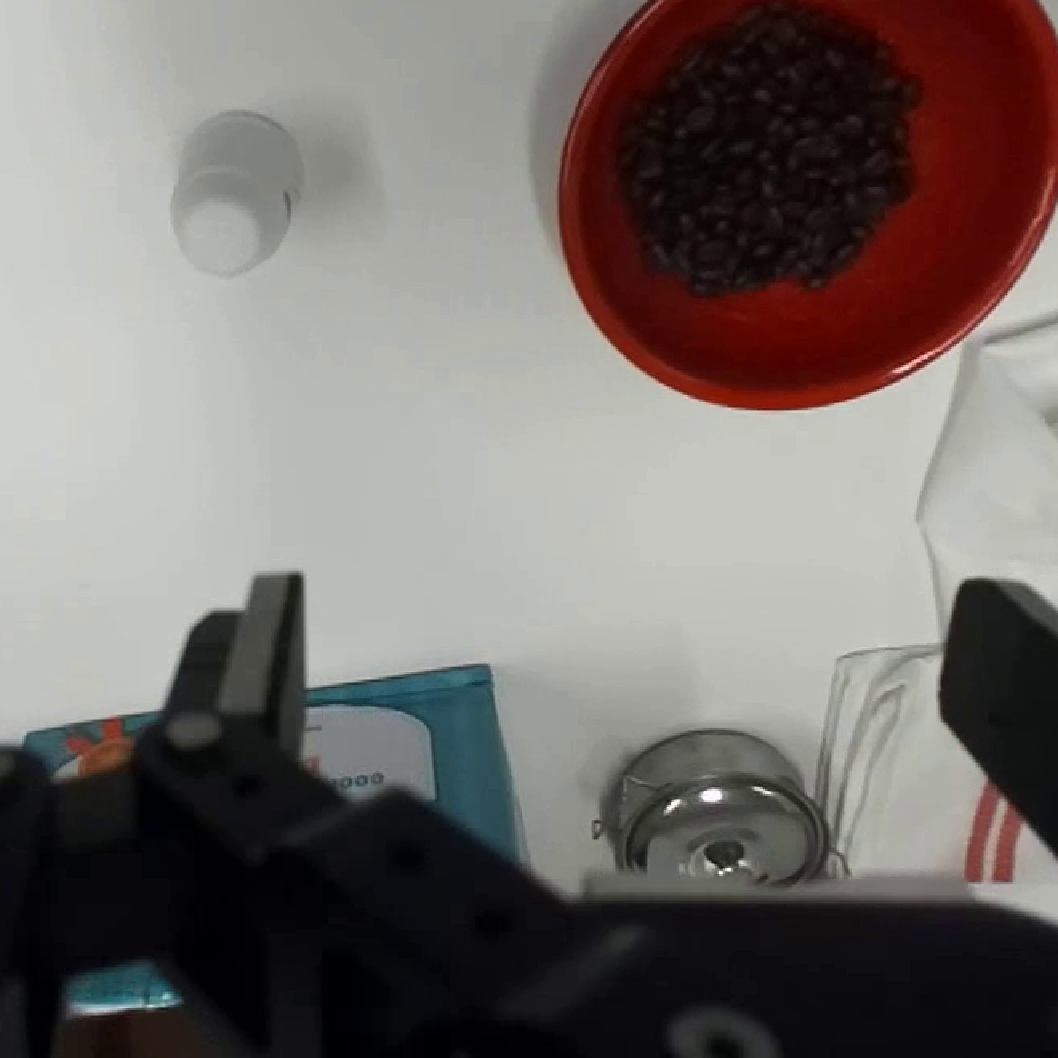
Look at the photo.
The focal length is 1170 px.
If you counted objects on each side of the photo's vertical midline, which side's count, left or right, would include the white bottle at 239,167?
Left.
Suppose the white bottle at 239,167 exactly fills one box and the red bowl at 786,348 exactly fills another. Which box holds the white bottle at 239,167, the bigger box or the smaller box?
The smaller box.
